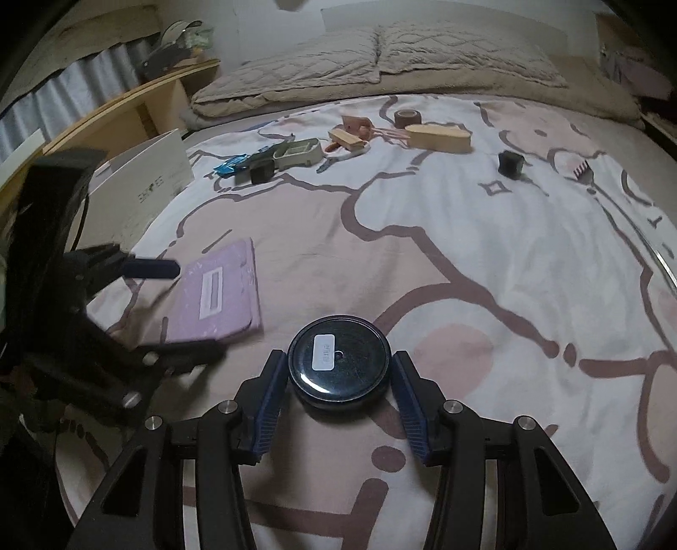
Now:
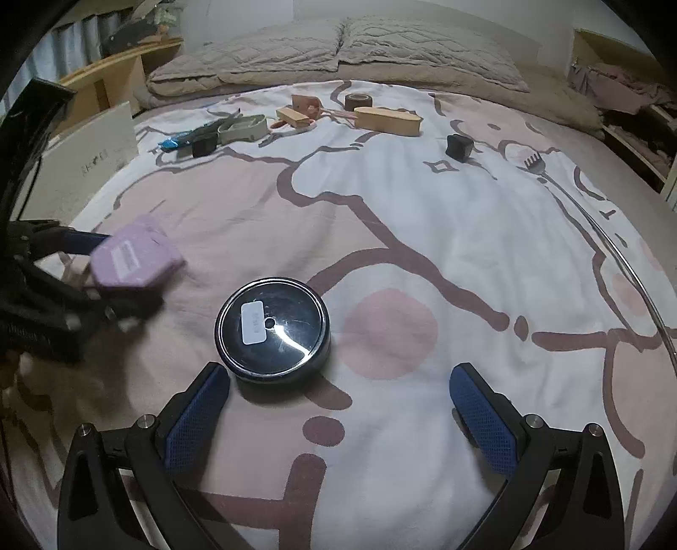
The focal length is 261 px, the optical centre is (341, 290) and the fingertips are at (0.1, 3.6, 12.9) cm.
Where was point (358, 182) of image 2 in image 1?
[419, 212]
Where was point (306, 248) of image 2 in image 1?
[373, 285]
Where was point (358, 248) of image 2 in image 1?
[422, 283]
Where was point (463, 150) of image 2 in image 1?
[514, 167]
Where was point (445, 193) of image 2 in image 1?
[500, 218]
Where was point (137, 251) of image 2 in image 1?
[224, 287]
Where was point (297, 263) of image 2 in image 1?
[365, 300]
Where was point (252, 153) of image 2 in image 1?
[312, 181]
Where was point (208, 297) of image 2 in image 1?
[284, 329]
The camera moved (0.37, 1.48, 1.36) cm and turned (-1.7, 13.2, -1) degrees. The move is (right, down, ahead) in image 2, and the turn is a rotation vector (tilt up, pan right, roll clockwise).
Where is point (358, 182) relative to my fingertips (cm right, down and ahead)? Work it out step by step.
In image 1: (419, 212)
Lens distortion: small
Without the rotation = (419, 212) rotated by (1.7, -13.2, 1) degrees = (358, 208)
Parallax in y = 208 − 182 = 26 px
Pixels from centre = 208 − 290 = -82 px
Depth = (focal length × move down − pixels from centre × move ahead) / parallax = (261 × 1.48 − (-82) × 1.36) / 26 = (386.28 − (-111.52)) / 26 = 497.8 / 26 = 19.1 cm
Right of the camera ≈ 1.3 cm
Down from the camera ≈ -8.5 cm
Offset = (right, down, depth) − fingertips = (1.3, -8.5, 19.1) − (0.1, 3.6, 12.9) = (1.2, -12.1, 6.2) cm
Between the fingers? no
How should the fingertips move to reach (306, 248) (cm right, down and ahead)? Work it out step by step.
In image 1: (373, 285)
Lens distortion: small
Without the rotation = (373, 285) rotated by (1.7, -13.2, 1) degrees = (313, 277)
Parallax in y = 277 − 248 = 29 px
Pixels from centre = 277 − 290 = -13 px
Depth = (focal length × move down − pixels from centre × move ahead) / parallax = (261 × 1.48 − (-13) × 1.36) / 29 = (386.28 − (-17.68)) / 29 = 403.96 / 29 = 13.9 cm
Right of the camera = (x − centre x) × depth / focal length = (306 − 341) × 13.9 / 261 = -1.9 cm
Down from the camera = (y − centre y) × depth / focal length = (248 − 290) × 13.9 / 261 = -2.2 cm
Offset = (right, down, depth) − fingertips = (-1.9, -2.2, 13.9) − (0.1, 3.6, 12.9) = (-2.0, -5.8, 1.0) cm
Between the fingers? no
